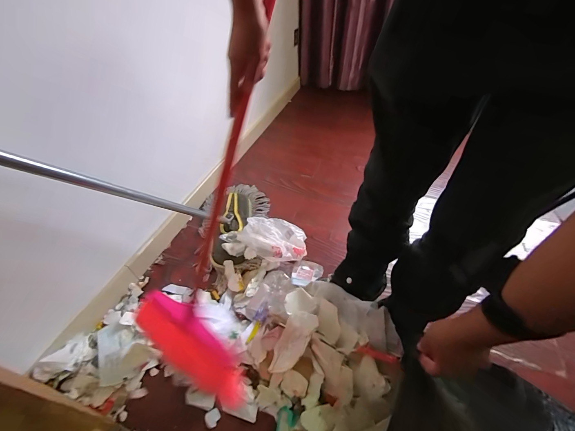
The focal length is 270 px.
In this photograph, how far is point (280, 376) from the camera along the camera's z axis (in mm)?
632

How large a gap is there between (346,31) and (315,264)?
1.545 meters

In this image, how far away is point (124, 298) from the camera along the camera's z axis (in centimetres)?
80.8

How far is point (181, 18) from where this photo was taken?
0.910 metres

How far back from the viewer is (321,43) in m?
1.757

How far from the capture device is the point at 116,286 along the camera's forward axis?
0.794m

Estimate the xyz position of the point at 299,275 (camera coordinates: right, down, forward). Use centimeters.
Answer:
(3.5, 17.1, 77.0)

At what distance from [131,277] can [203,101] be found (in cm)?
69.8

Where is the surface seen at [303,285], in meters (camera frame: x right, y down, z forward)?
(0.044, 0.190, 0.741)

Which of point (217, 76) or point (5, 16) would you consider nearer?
point (5, 16)

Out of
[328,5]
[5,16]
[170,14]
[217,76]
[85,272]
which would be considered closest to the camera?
[5,16]

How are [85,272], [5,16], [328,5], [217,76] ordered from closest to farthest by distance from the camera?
1. [5,16]
2. [85,272]
3. [217,76]
4. [328,5]

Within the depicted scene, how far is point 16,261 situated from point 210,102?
31.18 inches

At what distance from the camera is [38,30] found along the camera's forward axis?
0.574 m

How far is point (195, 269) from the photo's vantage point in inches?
34.89

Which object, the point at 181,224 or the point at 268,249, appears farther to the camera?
the point at 181,224

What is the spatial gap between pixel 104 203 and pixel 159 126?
1.123ft

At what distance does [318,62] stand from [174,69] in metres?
1.185

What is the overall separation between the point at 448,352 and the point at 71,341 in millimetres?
838

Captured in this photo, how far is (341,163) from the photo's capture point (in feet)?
4.416

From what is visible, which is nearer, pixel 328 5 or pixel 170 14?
pixel 170 14

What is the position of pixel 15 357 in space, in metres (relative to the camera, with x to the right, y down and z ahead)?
(-0.584, 0.306, 0.582)

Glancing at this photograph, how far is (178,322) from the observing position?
570 mm
